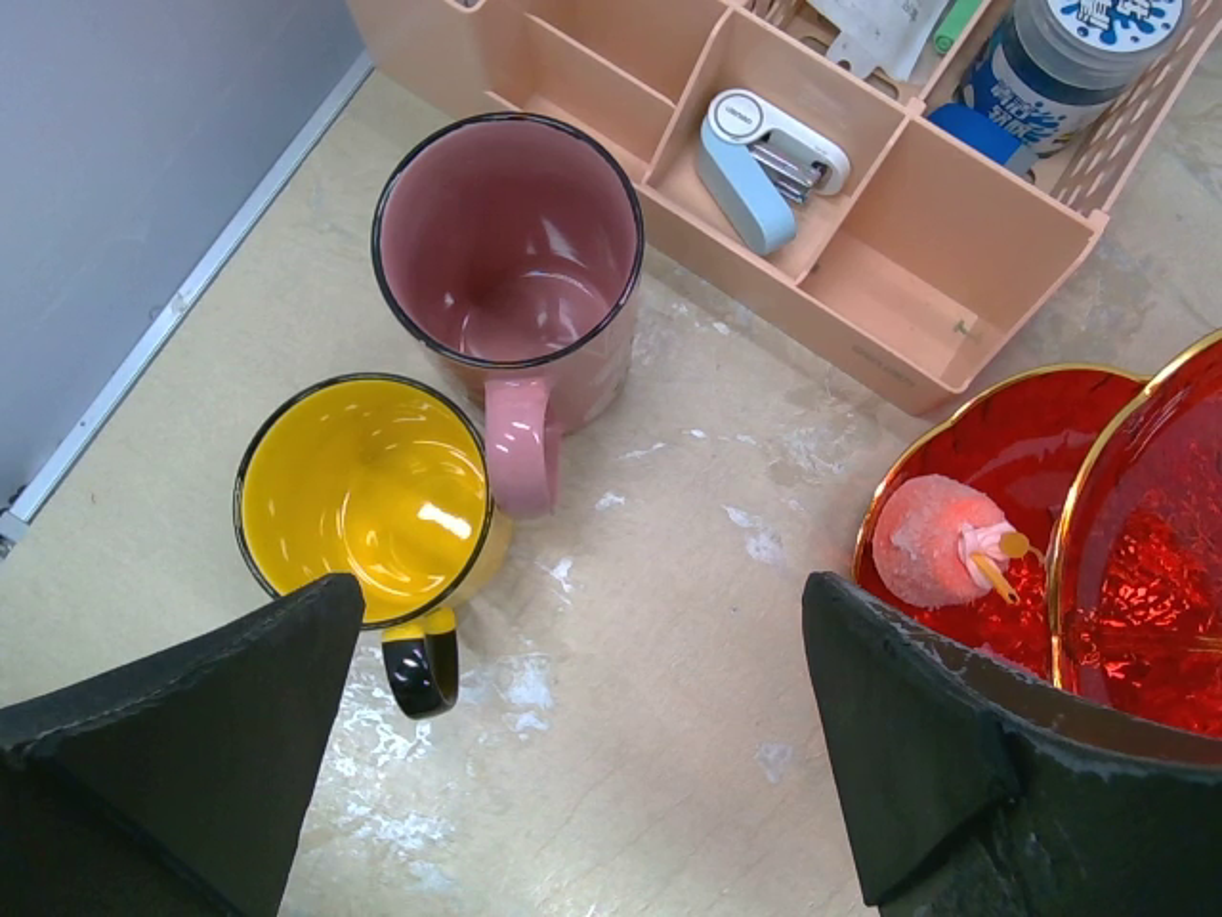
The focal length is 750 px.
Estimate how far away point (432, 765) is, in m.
0.32
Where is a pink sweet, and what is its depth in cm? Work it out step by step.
Pixel: (923, 520)
Endpoints: (920, 607), (950, 480)
Size in pixels = √((950 - 920)² + (607 - 480)²) = 130 px
Physical size ≈ 5.5 cm
Depth = focal length · physical size / size in pixels = 750 · 5.5 / 130 = 31.7 cm
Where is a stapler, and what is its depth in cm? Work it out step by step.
Pixel: (760, 161)
Endpoints: (708, 115), (800, 203)
Size in pixels = √((800 - 708)² + (203 - 115)²) = 127 px
Physical size ≈ 5.5 cm
Depth = focal length · physical size / size in pixels = 750 · 5.5 / 127 = 32.5 cm
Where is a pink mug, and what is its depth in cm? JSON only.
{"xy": [506, 220], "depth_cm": 29.0}
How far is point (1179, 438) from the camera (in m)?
0.20
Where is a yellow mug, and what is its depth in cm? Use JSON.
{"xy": [363, 478], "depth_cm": 32.7}
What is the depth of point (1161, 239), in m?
0.37
